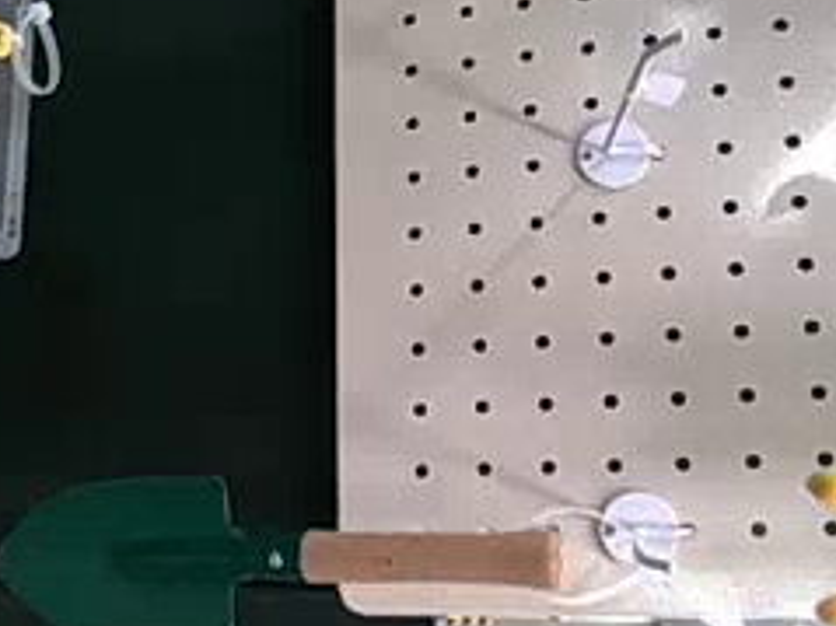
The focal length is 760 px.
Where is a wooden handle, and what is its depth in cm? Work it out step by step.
Location: (348, 557)
Edges: (302, 561), (561, 561)
Size in pixels = 561 − 302 = 259 px
Real size ≈ 8.7 cm
Distance from the camera = focal length × real size ÷ size in pixels = 760 × 8.7 ÷ 259 = 25.5 cm
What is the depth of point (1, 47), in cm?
29.8
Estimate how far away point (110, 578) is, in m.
0.285
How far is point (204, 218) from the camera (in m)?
0.419
